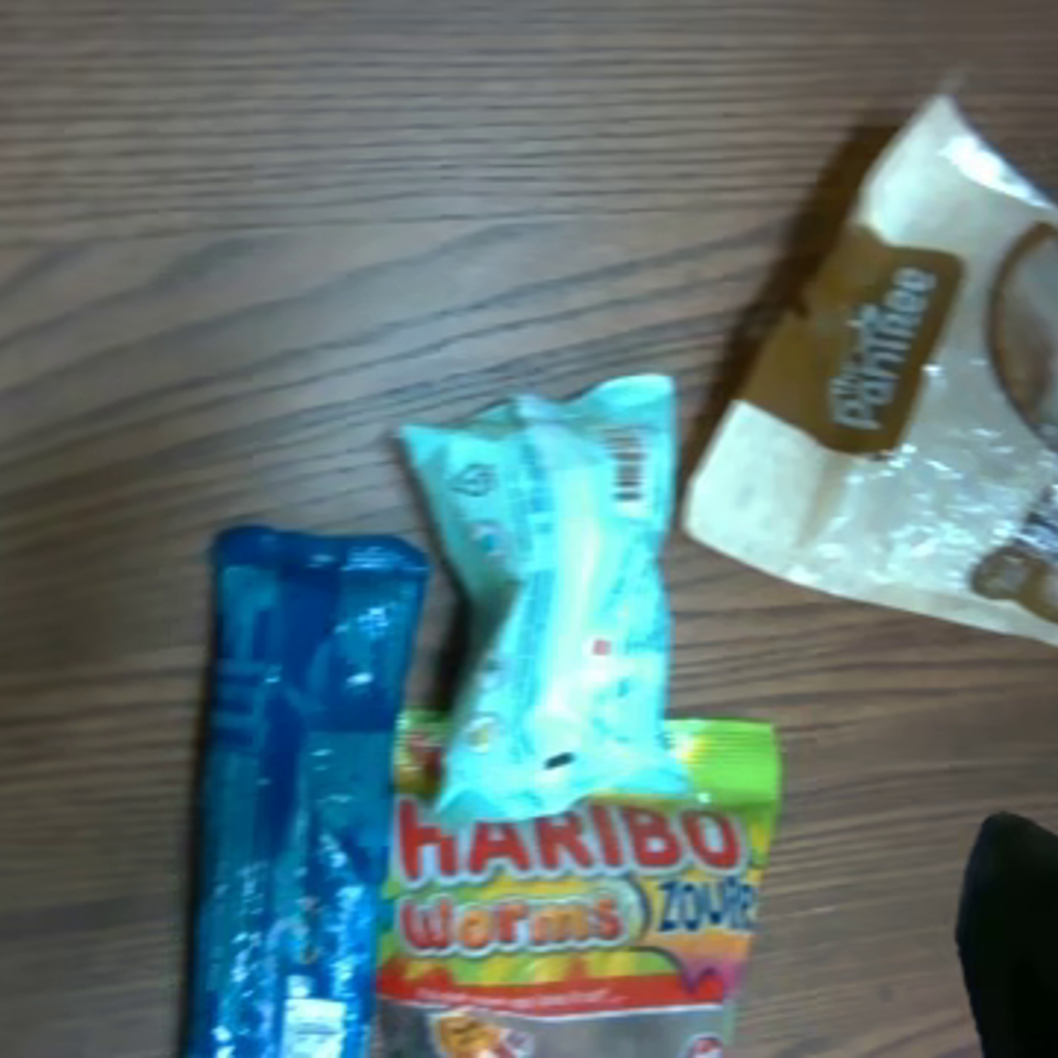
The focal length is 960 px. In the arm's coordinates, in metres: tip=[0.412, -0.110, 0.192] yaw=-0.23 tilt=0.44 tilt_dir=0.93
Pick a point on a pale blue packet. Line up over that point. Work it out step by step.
Pale blue packet: at (548, 474)
Going straight down, the gripper lands at: (324, 614)
Error right in the picture ≈ 0.060 m
Error up in the picture ≈ 0.040 m
Picture right, in the arm's axes = (cos(yaw), sin(yaw)) = (cos(-0.23), sin(-0.23)) = (0.974, -0.228)
Picture up, in the arm's axes = (-sin(yaw), cos(yaw)) = (0.228, 0.974)
Move = error right × picture right + error up × picture up = 0.060 × (0.974, -0.228) + 0.040 × (0.228, 0.974) = (0.068, 0.025) m
New position = tip + move = (0.412, -0.110) + (0.068, 0.025) = (0.480, -0.085) m
Length of the move = √(0.068² + 0.025²) = 0.072 m
Lined up before moving (within 0.02 m)? 0.072 ≥ 0.02, so no
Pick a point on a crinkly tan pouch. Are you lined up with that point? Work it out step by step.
Crinkly tan pouch: at (985, 465)
Going straight down, the gripper lands at: (324, 614)
Error right in the picture ≈ 0.210 m
Error up in the picture ≈ 0.044 m
Picture right, in the arm's axes = (cos(yaw), sin(yaw)) = (cos(-0.23), sin(-0.23)) = (0.974, -0.228)
Picture up, in the arm's axes = (-sin(yaw), cos(yaw)) = (0.228, 0.974)
Move = error right × picture right + error up × picture up = 0.210 × (0.974, -0.228) + 0.044 × (0.228, 0.974) = (0.215, -0.005) m
New position = tip + move = (0.412, -0.110) + (0.215, -0.005) = (0.627, -0.115) m
Length of the move = √(0.215² + (-0.005)²) = 0.215 m
Lined up (within 0.02 m)? 0.215 ≥ 0.02, so no
